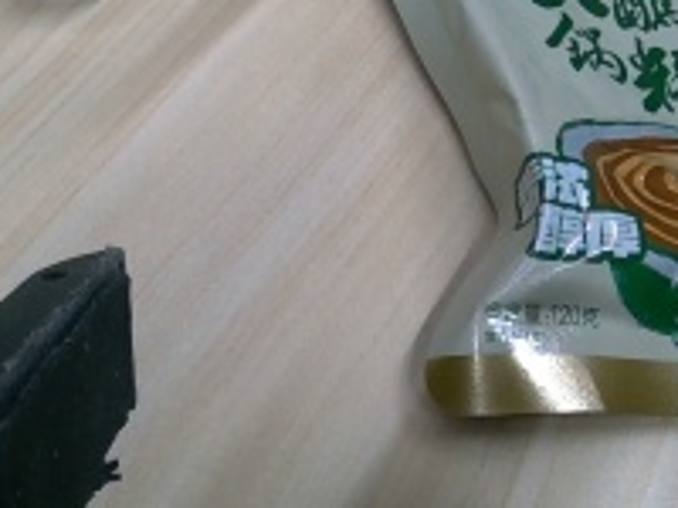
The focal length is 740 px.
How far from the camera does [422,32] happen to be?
0.176m

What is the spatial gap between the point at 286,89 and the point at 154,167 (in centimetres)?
3.7

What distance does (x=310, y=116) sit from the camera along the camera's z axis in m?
0.170

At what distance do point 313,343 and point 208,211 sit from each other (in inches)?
1.45

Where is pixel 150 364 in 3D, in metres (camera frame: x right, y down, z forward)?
(-0.036, 0.021, 0.140)

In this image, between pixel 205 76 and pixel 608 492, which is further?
pixel 205 76

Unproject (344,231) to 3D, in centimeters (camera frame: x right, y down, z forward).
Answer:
(0.1, -0.5, 15.8)

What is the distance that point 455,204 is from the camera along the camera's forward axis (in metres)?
0.164

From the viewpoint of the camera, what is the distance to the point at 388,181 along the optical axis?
0.540 ft

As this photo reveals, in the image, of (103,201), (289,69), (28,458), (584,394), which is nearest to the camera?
(28,458)

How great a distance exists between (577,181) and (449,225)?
3.1 cm

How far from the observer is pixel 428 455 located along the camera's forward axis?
0.453 feet

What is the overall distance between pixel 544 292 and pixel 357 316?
1.46 inches

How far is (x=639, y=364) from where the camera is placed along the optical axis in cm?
13.8

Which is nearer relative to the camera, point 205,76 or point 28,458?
point 28,458

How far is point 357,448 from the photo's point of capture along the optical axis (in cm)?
13.7

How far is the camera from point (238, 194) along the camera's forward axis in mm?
159

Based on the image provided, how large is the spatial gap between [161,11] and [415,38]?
6.3 centimetres

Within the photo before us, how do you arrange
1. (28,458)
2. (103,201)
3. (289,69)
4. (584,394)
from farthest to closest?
(289,69) > (103,201) > (584,394) > (28,458)

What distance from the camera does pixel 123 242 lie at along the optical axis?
0.151 m

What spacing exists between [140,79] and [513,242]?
0.093 m

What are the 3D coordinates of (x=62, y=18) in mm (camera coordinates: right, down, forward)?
(-66, -57, 176)

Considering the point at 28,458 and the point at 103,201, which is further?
the point at 103,201
